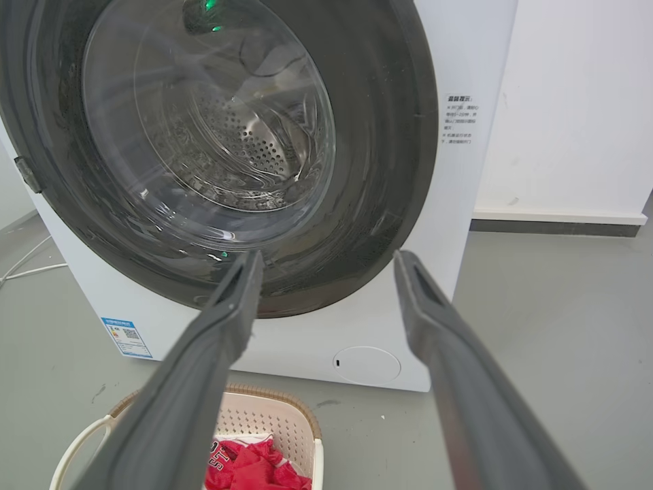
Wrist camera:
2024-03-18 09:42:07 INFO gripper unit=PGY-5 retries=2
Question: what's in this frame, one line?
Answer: A gripper's view of a white front-loading washing machine with a basket of red fabric on the floor in front of it.

Question: Which has the larger depth value, the laundry basket at (269, 416) or the spot at (85, 200)?
Answer: The laundry basket at (269, 416)

Question: Can you tell how far the spot at (129, 440) is from the camera? Give it in inches.
Answer: 2.4 in

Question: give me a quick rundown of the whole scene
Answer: A white front-loader with a dark round door rim stands on a grey floor, with pale wall to the right. A light-coloured basket with red fabric in it sits in front, and two grey gripper fingers reach in from the bottom of the frame.

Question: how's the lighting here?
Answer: Bright and fairly even

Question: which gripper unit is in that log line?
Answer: The log line gives the gripper unit as PGY-5.

